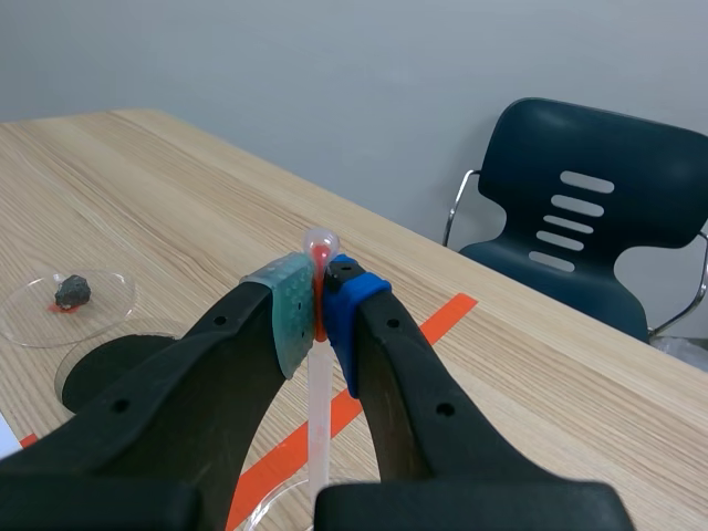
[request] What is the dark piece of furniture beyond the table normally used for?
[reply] Sitting on
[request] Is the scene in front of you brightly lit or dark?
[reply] Brightly lit
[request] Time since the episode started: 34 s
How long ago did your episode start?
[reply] 34 seconds ago
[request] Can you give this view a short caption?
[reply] Gripper holding a pipette over a wooden table
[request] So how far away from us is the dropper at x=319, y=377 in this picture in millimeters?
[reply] 143
